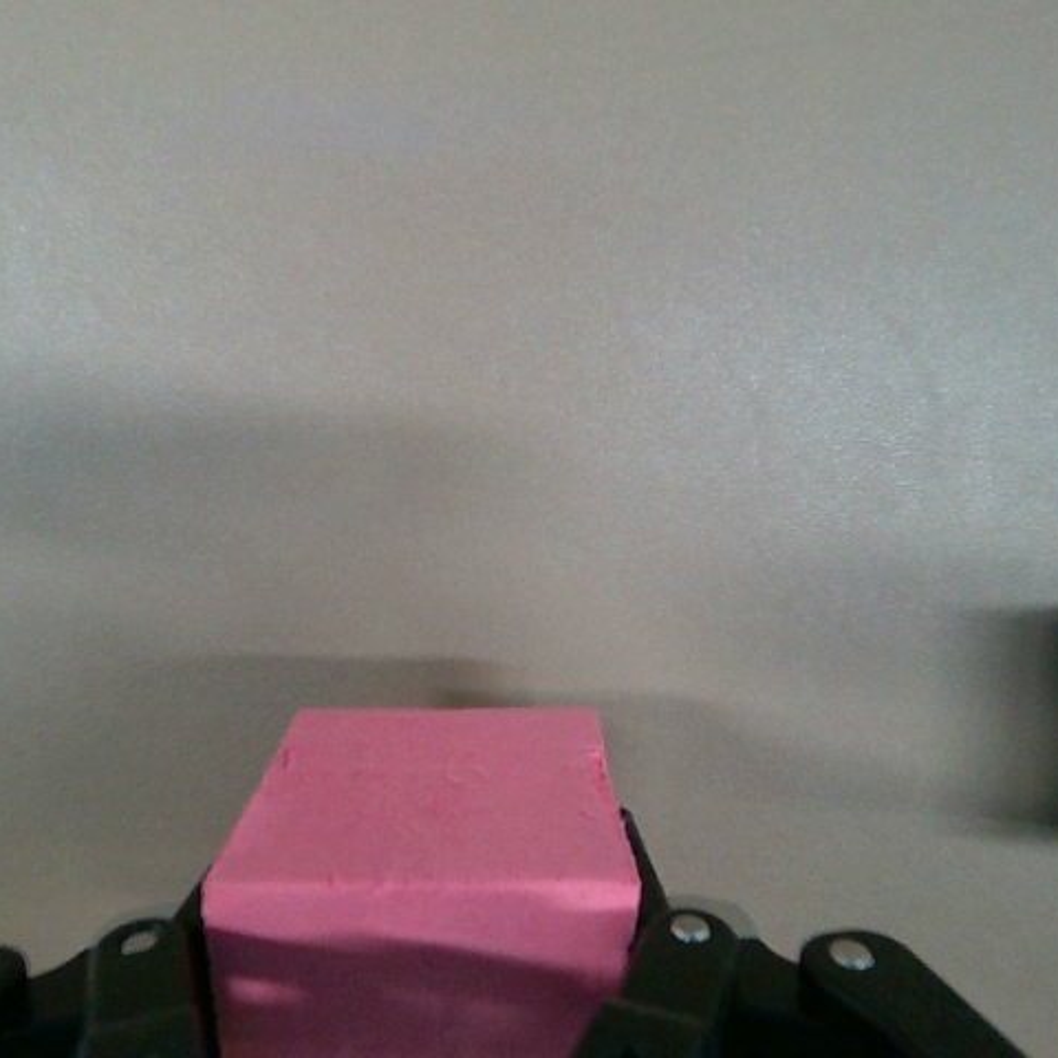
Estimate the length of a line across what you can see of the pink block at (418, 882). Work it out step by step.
Real span ≈ 5.8 cm
Edges: (206, 882), (638, 882)
Span in pixels = 638 − 206 = 432 px
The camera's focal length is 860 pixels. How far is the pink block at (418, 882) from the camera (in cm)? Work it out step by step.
Depth = focal length × real span ÷ span in pixels = 860 × 5.8 ÷ 432 = 11.5 cm
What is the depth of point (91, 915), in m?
0.222
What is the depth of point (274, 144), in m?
0.202
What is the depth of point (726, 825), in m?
0.217
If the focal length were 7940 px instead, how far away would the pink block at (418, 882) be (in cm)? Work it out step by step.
Depth = focal length × real span ÷ span in pixels = 7940 × 5.8 ÷ 432 = 106.6 cm
